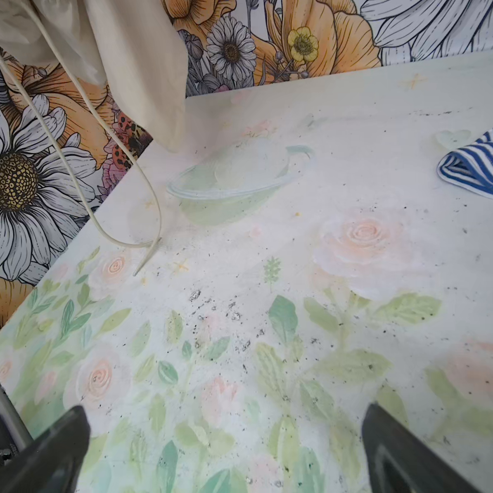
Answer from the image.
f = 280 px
[INFO] lateral correction for the cloth at (117, 42) (centimetres): 11 to the left
[INFO] the cloth at (117, 42) vertical alignment error from the tool axis, hand camera (centimetres): 15 up
[INFO] tool tip to the cloth at (117, 42) along axis (centimetres): 30
